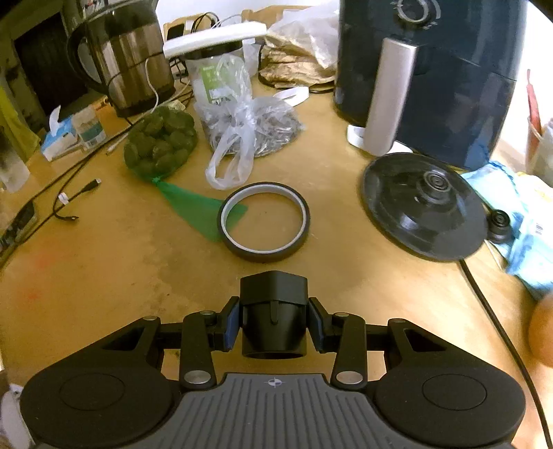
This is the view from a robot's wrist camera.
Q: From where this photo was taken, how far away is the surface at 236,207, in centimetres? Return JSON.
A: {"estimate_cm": 26.3}
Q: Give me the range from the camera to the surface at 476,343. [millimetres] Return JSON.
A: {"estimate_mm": 160}
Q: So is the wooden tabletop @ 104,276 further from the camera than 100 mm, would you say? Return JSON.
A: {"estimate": true}
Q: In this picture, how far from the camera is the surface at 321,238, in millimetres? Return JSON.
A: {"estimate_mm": 235}
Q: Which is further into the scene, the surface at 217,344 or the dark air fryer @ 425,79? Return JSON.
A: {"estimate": "dark air fryer @ 425,79"}
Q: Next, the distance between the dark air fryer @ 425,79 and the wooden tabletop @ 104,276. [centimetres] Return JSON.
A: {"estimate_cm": 40.1}
